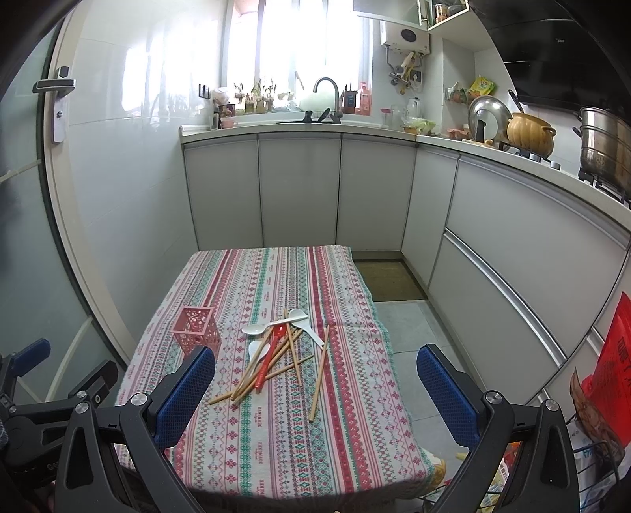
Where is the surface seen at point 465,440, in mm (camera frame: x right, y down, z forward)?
(55, 61, 62)

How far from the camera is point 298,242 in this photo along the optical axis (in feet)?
4.458

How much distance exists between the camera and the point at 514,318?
1.772 feet

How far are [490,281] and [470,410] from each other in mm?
793

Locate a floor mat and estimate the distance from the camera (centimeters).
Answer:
[387,280], 132.2 centimeters

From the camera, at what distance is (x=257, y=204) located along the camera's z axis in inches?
47.85

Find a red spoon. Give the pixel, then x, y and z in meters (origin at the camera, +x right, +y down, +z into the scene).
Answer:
[270, 361], at (-0.097, 0.175, 0.481)

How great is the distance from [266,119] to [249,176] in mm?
666

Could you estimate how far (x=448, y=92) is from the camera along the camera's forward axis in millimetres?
1026

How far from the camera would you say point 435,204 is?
3.247 feet

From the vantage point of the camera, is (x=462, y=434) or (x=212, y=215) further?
(x=212, y=215)

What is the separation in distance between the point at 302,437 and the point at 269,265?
0.572 m

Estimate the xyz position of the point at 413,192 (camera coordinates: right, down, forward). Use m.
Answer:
(0.529, -0.469, 1.209)

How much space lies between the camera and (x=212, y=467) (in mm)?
284

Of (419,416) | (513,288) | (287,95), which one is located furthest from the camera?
(287,95)

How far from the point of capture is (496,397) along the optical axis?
0.065 metres

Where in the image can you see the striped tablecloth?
(284, 434)

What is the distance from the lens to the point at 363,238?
1.376 meters

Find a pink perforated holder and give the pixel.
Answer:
(196, 328)

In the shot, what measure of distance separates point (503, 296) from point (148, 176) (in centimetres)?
135.2

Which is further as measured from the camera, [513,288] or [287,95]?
[287,95]
